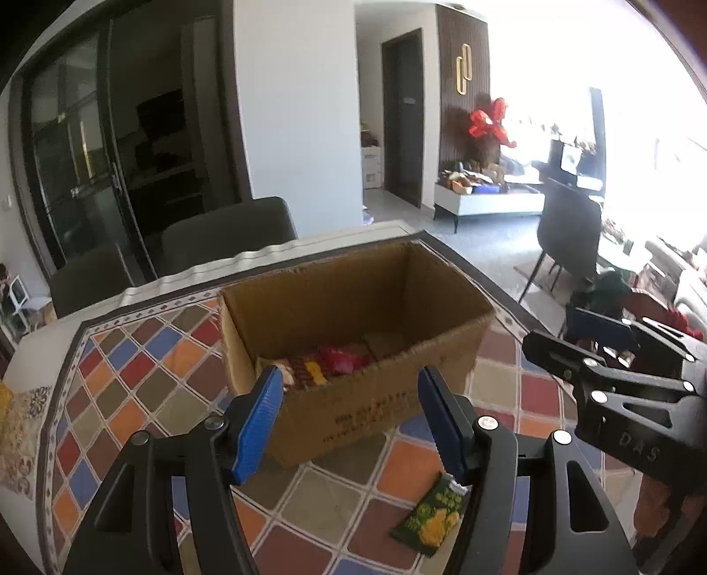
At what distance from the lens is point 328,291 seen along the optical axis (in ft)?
1.021

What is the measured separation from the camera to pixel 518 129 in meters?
2.166

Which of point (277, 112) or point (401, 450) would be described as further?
point (277, 112)

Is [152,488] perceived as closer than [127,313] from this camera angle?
Yes

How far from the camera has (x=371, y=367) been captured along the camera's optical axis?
182 mm

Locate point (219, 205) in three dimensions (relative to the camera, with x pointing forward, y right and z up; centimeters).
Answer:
(138.9, -76.2, 55.5)

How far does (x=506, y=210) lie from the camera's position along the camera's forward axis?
7.697 ft

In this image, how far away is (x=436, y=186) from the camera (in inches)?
91.30

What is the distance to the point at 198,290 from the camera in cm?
52.8

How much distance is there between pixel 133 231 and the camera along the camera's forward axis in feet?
3.739

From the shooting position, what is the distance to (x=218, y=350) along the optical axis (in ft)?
1.289

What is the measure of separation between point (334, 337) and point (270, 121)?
1189 millimetres

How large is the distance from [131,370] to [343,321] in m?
0.389

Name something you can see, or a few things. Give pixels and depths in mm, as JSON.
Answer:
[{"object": "chequered tablecloth", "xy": [132, 388], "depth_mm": 323}, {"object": "open cardboard box", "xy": [366, 398], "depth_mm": 204}]

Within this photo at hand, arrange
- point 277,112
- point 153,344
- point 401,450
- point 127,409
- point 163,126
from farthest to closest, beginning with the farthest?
point 163,126
point 277,112
point 153,344
point 127,409
point 401,450

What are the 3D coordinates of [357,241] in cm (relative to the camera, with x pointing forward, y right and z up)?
(66.2, 1.8, 14.8)

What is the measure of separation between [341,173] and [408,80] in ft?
7.370

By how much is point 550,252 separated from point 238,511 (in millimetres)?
1626
